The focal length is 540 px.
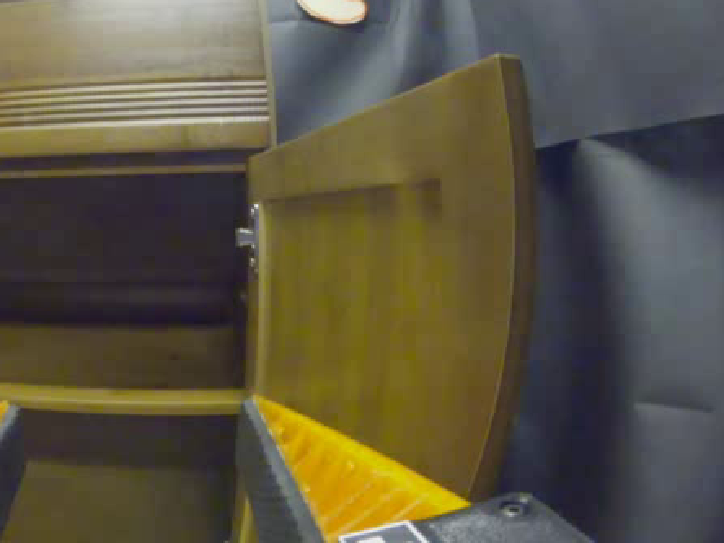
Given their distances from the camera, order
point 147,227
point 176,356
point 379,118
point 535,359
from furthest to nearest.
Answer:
point 535,359 → point 147,227 → point 176,356 → point 379,118

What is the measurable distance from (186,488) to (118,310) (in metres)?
0.329

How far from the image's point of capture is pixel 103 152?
1.053ft

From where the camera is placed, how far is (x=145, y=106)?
326 millimetres

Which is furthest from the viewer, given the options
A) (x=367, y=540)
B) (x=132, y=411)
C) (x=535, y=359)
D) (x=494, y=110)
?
(x=535, y=359)

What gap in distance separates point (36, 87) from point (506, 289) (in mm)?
343

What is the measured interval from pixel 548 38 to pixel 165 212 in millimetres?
717

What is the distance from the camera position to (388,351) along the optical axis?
200 mm

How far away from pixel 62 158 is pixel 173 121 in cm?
8.7

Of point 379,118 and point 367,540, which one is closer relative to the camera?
point 367,540

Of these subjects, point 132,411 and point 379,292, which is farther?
point 132,411

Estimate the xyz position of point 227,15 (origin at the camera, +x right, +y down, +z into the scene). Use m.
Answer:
(-0.089, -0.223, 0.351)

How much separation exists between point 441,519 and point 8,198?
2.202ft

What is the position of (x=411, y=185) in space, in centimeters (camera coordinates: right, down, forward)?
(1.8, -3.2, 17.8)

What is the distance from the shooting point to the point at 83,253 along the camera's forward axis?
1.949 feet

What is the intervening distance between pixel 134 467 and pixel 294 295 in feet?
1.870

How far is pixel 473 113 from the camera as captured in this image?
142mm

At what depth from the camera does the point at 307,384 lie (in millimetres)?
287

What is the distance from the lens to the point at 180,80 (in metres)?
0.336

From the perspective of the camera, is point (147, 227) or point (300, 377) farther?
point (147, 227)

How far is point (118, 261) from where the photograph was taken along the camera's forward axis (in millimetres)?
611

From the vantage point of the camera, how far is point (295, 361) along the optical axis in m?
0.306

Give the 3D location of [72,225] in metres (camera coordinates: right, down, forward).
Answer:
(-0.363, -0.062, 0.585)
